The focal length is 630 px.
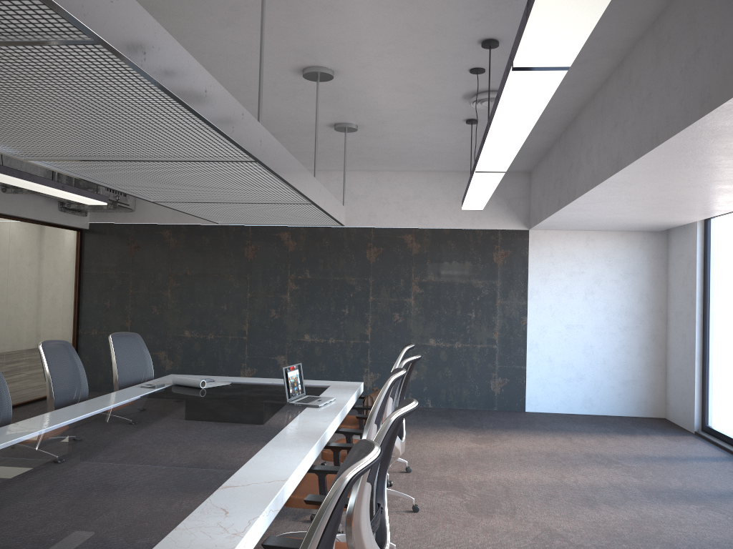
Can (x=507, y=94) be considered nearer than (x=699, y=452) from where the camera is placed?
Yes

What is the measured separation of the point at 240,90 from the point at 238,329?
4.51 meters

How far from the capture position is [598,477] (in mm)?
5710

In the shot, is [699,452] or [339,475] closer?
[339,475]

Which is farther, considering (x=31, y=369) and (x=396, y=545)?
(x=31, y=369)

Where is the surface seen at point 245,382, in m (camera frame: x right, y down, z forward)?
(-1.11, 1.00, 5.87)

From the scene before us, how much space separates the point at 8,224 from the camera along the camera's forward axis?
7935mm

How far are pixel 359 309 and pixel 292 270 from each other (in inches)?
44.8

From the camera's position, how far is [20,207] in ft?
26.1

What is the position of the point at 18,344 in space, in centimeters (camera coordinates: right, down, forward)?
(-449, 91, 820)

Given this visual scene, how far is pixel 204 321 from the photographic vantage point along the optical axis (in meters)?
9.34

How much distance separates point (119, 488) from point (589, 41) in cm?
392

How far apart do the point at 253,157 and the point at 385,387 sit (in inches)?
56.4

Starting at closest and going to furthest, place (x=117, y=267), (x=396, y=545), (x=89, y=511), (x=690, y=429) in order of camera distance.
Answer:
(x=89, y=511) < (x=396, y=545) < (x=690, y=429) < (x=117, y=267)

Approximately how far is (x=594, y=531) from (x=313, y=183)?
3.21m

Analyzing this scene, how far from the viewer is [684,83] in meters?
3.45

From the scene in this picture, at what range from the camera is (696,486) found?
5.50 metres

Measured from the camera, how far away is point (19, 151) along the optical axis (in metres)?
3.40

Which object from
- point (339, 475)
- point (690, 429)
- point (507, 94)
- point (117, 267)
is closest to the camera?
point (339, 475)

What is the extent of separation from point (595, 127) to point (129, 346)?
4620 mm

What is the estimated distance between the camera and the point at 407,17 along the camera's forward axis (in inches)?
157

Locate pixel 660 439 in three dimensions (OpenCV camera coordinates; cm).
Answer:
(339, 190, 732)

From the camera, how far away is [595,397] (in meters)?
8.74
